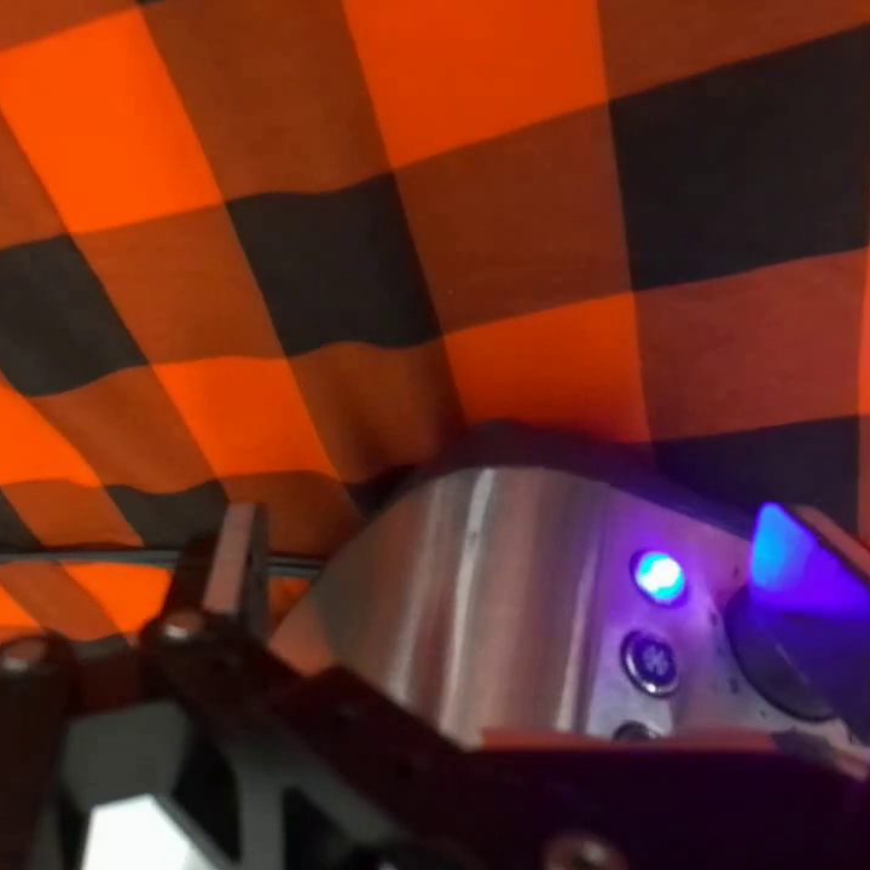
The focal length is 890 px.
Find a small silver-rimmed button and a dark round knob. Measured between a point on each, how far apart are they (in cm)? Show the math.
Small silver-rimmed button: pixel (653, 662), depth ≈ 15.2 cm
Dark round knob: pixel (761, 665), depth ≈ 15.3 cm
Gap across the image ≈ 1.9 cm
Depth gap = 15.3 − 15.2 = 0.1 cm
Straight-line distance = √(gap across the image² + depth gap²) = √(1.9² + 0.1²) = 1.9 cm
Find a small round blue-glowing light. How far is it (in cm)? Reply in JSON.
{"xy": [660, 578], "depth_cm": 16.2}
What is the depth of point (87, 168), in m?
0.182
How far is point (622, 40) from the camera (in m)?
0.139
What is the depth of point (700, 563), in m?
0.166
